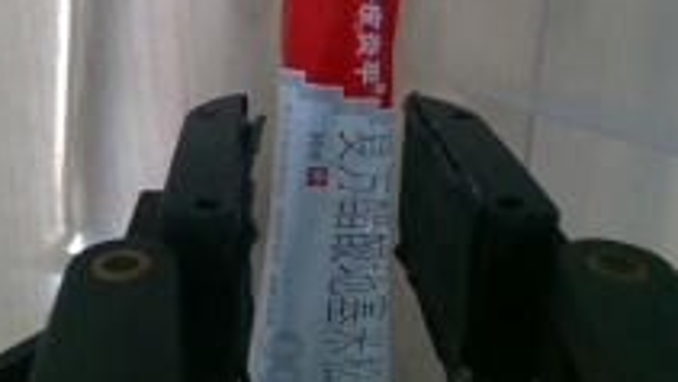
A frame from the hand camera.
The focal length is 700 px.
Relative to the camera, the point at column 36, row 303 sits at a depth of 14.4 centimeters.
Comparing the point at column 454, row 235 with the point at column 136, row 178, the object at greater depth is the point at column 136, row 178.
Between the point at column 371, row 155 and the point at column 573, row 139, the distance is 7.6 centimeters.
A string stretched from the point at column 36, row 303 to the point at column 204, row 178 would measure 8.2 centimeters.
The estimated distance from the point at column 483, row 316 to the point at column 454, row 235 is 1.0 centimeters.
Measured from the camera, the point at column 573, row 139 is 15.7 centimeters away.
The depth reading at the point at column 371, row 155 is 9.7 centimeters.
